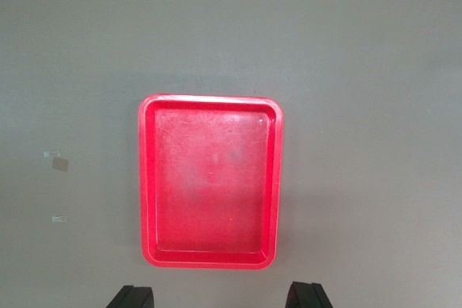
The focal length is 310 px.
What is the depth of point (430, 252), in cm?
64.8
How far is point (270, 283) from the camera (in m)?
0.657
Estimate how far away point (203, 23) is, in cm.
55.9
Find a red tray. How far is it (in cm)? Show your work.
Location: (211, 148)
Endpoints: (206, 267), (211, 97)
Span in the image = sqrt((211 - 206)**2 + (267 - 97)**2) = 170 px
True span ~ 32.8 cm
Depth = focal length * true span / span in the image = 310 * 32.8 / 170 = 59.8 cm
